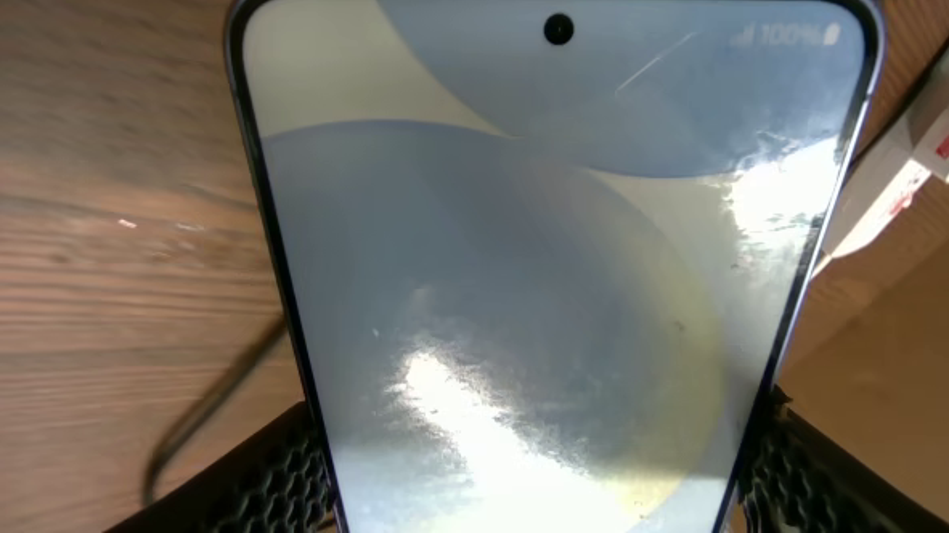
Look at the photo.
the phone at (x=549, y=145) from gripper fingertips - 2.2 in
